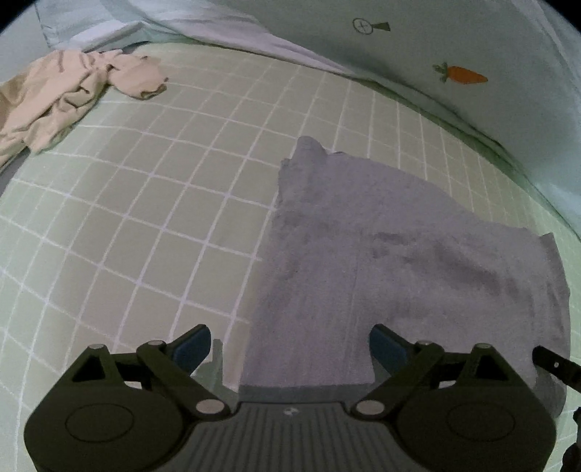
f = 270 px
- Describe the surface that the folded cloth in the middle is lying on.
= It is lying on a flat, pale greyish-beige surface marked with a grid of white lines.
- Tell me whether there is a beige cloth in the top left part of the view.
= Yes, there is.
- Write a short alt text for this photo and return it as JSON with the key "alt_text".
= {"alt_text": "A folded grey cloth on a pale surface with a white grid, with black gripper fingers in the foreground and other fabrics behind."}
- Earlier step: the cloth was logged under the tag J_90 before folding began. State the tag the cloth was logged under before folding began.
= The cloth was logged under the tag J_90.
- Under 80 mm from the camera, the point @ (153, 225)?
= no
